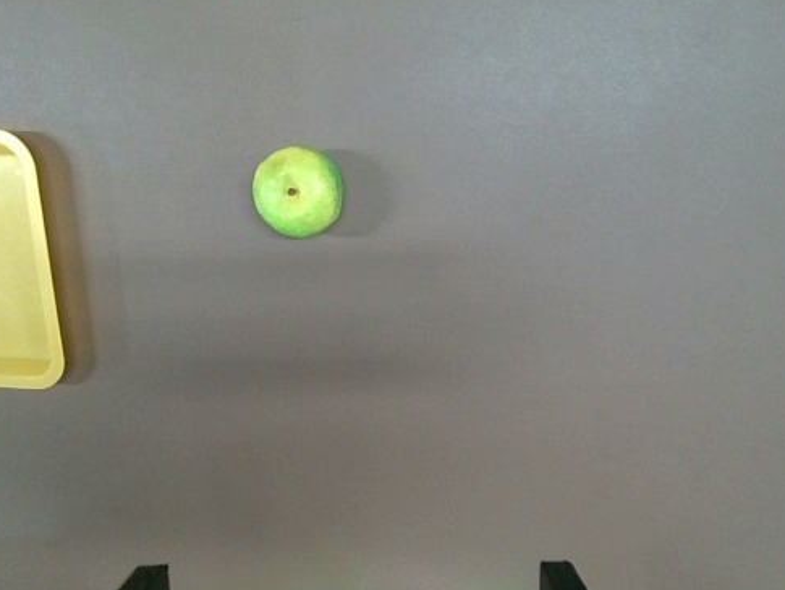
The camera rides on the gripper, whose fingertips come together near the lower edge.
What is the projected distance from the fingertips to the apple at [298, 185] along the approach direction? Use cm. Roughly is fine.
39 cm
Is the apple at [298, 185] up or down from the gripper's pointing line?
up
